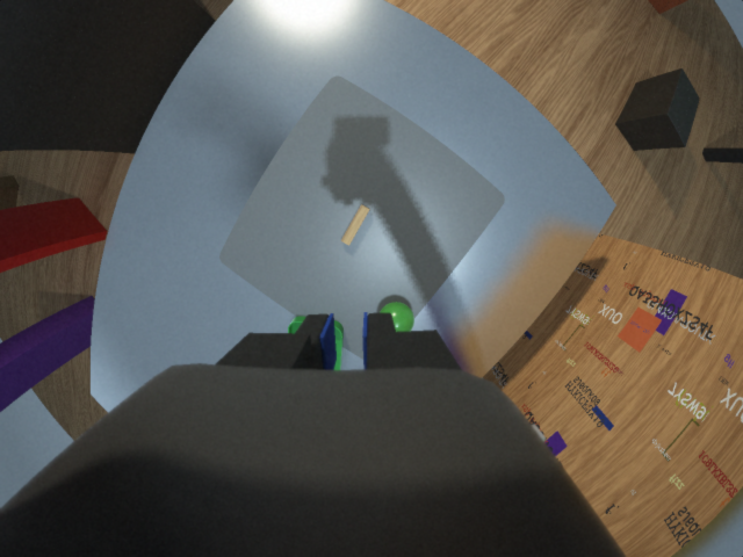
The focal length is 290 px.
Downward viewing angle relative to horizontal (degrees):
74°
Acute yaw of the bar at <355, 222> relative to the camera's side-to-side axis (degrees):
60°
